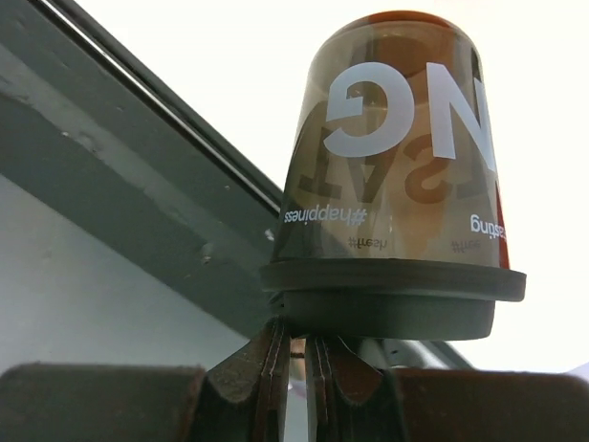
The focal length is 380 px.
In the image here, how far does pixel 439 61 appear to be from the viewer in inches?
4.14

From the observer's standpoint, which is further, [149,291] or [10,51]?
[149,291]

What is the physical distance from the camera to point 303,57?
0.268 meters

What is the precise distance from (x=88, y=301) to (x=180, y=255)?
0.125 meters

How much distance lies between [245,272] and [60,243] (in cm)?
18.1

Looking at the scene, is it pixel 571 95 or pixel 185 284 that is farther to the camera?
pixel 185 284

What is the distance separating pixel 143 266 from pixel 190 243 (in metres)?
0.062

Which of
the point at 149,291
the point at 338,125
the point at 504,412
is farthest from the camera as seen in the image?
the point at 149,291

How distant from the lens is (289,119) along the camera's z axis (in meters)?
0.296

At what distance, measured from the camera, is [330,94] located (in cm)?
10.8

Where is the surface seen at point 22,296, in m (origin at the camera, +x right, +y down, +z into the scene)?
(-0.288, 0.079, 0.393)

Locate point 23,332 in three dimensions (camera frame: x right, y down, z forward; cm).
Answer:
(-30.6, 12.6, 42.0)

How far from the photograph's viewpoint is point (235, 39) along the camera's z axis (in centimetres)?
25.9

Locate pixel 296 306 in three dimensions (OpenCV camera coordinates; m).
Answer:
(0.001, 0.023, 0.100)

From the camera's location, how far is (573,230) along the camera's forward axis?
14.96 inches

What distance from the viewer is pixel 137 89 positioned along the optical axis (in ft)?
0.907

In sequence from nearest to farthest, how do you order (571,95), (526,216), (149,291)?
(571,95) < (526,216) < (149,291)

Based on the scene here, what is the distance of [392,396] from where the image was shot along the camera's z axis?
3.2 cm

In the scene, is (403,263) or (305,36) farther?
(305,36)

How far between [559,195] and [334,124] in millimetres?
346

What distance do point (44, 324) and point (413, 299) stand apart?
0.467 metres

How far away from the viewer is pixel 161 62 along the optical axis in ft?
0.874

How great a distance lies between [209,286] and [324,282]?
1.114ft
